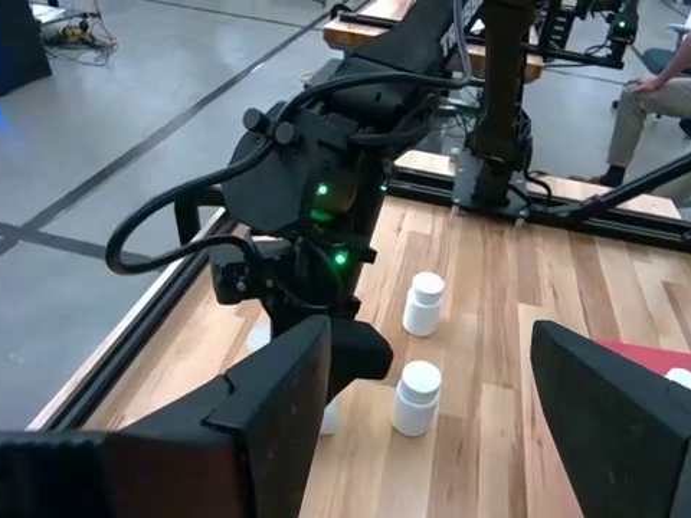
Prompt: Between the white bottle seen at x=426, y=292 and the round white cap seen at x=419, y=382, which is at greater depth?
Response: the white bottle

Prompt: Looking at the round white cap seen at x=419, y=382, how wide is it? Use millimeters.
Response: ~36 mm

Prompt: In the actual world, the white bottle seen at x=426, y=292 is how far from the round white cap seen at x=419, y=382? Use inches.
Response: ~4.7 in

